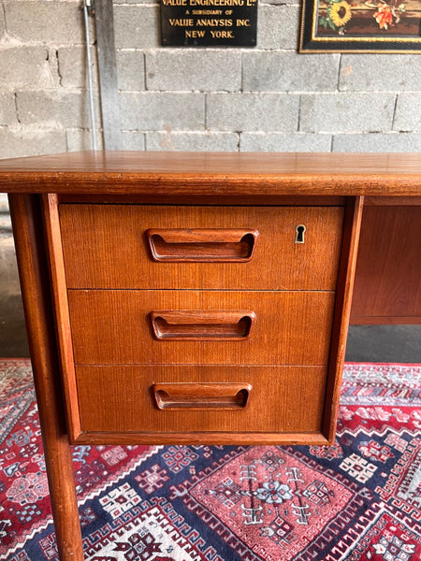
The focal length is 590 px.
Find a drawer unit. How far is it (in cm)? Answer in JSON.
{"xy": [196, 318], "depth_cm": 91.2}
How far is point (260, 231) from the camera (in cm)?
87.3
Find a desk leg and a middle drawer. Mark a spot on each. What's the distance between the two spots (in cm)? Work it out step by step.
Desk leg: at (46, 371), depth: about 93.2 cm
Middle drawer: at (199, 327), depth: about 93.2 cm
Gap in the image plane: about 25.2 cm
Depth gap = 93.2 - 93.2 = 0.0 cm
Distance = sqrt(gap in the image plane^2 + depth gap^2) = sqrt(25.2^2 + 0.0^2) = 25.2 cm
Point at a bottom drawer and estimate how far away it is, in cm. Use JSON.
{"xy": [201, 399], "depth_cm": 96.8}
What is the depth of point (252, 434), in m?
0.984
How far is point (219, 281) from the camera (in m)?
0.899
